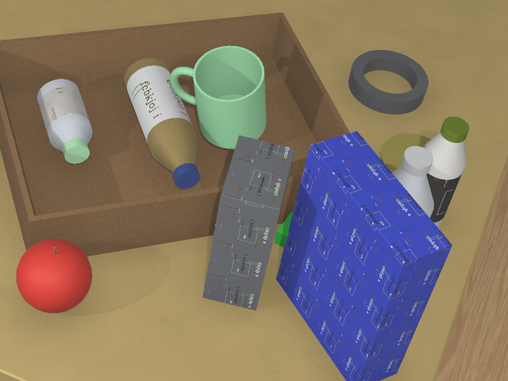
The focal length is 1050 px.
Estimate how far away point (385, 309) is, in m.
1.006
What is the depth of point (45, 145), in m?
1.288
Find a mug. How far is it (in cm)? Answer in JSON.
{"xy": [226, 83], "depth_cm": 132.1}
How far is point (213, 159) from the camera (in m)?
1.314
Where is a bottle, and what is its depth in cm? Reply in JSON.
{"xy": [163, 120], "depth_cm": 126.6}
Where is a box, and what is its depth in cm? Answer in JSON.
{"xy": [359, 258], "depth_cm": 102.1}
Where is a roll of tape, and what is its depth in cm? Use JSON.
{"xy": [383, 98], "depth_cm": 141.0}
